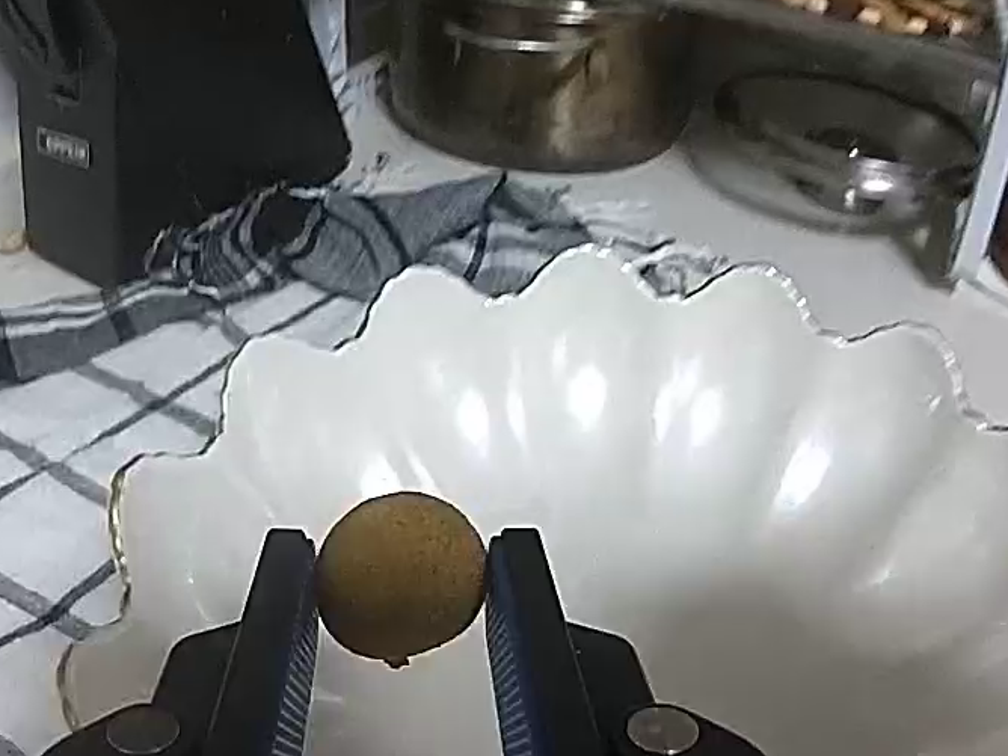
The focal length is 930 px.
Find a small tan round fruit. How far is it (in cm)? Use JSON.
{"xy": [406, 559], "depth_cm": 11.4}
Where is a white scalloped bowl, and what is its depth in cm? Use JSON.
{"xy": [859, 572], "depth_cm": 27.1}
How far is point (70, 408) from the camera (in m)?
0.361
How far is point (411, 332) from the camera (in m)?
0.305
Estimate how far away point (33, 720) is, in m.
0.245
